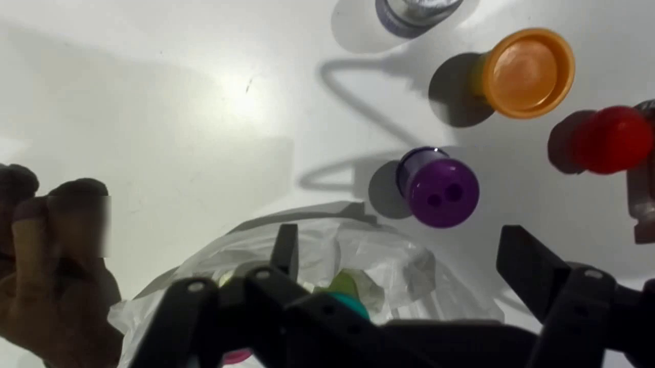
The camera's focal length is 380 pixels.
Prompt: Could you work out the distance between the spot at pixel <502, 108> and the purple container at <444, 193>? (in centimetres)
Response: 6.1 cm

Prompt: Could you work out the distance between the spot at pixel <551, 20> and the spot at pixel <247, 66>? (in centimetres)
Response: 21.6 cm

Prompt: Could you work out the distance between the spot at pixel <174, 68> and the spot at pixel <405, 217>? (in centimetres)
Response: 21.0 cm

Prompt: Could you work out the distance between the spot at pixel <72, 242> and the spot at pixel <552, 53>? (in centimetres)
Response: 35.7 cm

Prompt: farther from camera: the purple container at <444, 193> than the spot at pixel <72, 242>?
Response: no

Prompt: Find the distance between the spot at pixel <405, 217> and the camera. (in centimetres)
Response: 30.2 cm

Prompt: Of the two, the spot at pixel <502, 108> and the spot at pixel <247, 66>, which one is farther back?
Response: the spot at pixel <247, 66>

